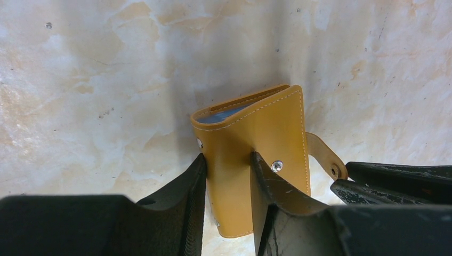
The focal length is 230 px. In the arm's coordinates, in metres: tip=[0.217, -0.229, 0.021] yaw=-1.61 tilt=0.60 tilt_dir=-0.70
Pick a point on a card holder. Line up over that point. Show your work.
Card holder: pixel (255, 122)
Going straight down, the gripper lands at: (229, 157)
Error right in the image ~ 0.012 m
Error up in the image ~ 0.026 m
Image right, in the arm's axes = (cos(yaw), sin(yaw)) = (cos(-1.61), sin(-1.61)) = (-0.039, -0.999)
Image up, in the arm's axes = (-sin(yaw), cos(yaw)) = (0.999, -0.039)
Move = error right * image right + error up * image up = 0.012 * (-0.039, -0.999) + 0.026 * (0.999, -0.039) = (0.026, -0.013) m
New position = tip + move = (0.217, -0.229) + (0.026, -0.013) = (0.243, -0.242) m
Length of the move = sqrt(0.026**2 + (-0.013)**2) = 0.029 m
Lined up to begin with (within 0.02 m)? 0.029 >= 0.02, so no
